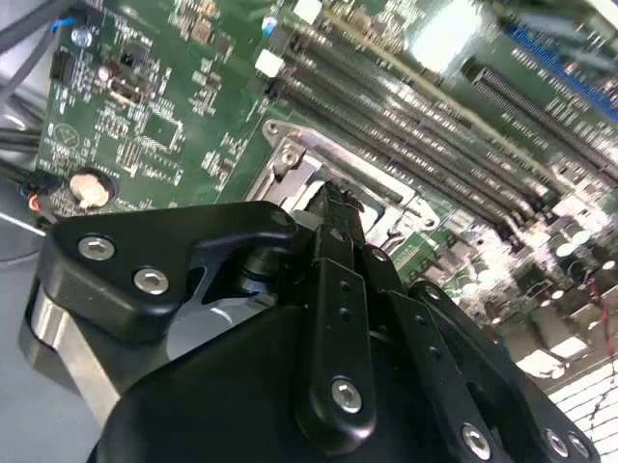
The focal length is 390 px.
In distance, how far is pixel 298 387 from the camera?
6.5 cm

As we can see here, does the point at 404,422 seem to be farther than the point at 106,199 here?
No

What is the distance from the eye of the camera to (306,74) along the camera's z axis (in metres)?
0.159

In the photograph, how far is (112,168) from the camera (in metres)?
0.195

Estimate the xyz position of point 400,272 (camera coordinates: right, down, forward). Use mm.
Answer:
(54, 25, 222)

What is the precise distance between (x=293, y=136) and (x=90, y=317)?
0.416 ft

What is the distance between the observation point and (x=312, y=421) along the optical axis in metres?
0.059

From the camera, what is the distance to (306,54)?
15.4 centimetres

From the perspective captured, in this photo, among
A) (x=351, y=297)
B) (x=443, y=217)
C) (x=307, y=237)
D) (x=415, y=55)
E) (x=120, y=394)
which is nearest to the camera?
(x=120, y=394)

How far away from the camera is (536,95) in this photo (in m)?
0.161

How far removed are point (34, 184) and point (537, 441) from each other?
222 mm

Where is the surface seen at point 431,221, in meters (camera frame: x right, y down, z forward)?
(0.065, -0.004, 0.200)

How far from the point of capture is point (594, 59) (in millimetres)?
107

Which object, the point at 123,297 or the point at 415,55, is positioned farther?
the point at 415,55

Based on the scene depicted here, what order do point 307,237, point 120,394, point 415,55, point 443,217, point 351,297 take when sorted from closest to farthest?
1. point 120,394
2. point 351,297
3. point 307,237
4. point 415,55
5. point 443,217

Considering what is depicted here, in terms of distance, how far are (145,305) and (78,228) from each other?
0.071ft

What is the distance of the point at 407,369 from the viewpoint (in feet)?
0.262

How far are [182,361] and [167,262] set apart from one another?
0.069ft

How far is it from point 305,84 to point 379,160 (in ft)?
0.162

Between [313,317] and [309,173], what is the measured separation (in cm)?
11.2

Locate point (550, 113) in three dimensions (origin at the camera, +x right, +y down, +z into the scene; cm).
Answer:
(10.5, -5.0, 16.4)

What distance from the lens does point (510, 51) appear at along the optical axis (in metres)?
0.152

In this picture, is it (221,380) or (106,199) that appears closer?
(221,380)
